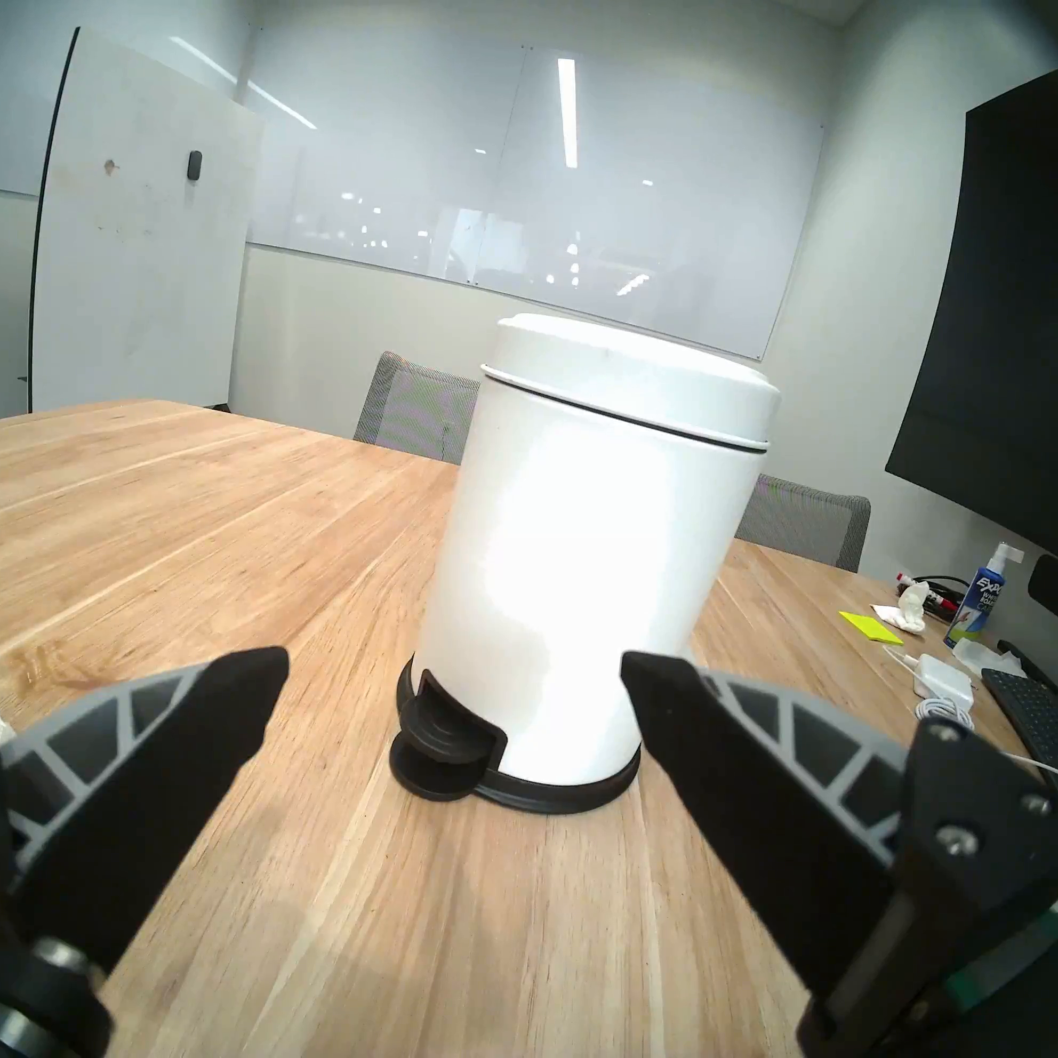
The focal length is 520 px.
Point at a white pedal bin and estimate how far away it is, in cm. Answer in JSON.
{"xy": [599, 562], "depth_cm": 24.9}
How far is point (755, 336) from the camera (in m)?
2.363
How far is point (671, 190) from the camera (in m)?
2.266
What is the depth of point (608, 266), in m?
2.433
